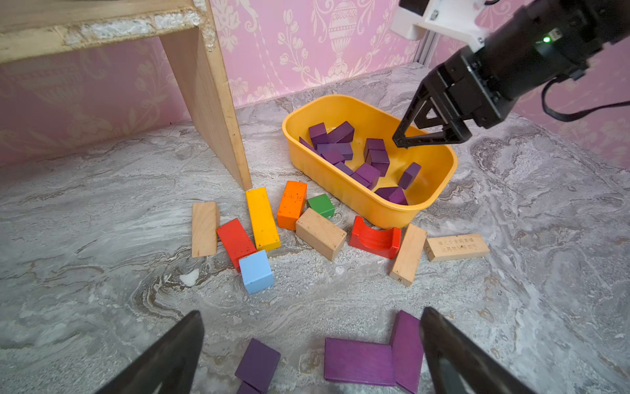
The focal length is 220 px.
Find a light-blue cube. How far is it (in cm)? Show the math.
Pixel: (257, 274)
Edges: (251, 254), (261, 289)
Apparent size = sqrt((261 - 251)**2 + (289 - 254)**2) = 36 px
True size ~ 3.8 cm
Depth = focal length * true size / apparent size = 220 * 3.8 / 36 = 23.2 cm
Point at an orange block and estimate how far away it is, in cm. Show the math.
Pixel: (294, 197)
Edges: (285, 228), (299, 182)
Apparent size = sqrt((299 - 285)**2 + (228 - 182)**2) = 48 px
True size ~ 6.4 cm
Depth = focal length * true size / apparent size = 220 * 6.4 / 48 = 29.3 cm
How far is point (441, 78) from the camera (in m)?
0.190
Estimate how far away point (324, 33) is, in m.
0.520
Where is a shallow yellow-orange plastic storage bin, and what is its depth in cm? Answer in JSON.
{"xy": [333, 108], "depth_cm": 41.6}
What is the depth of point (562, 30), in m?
0.148
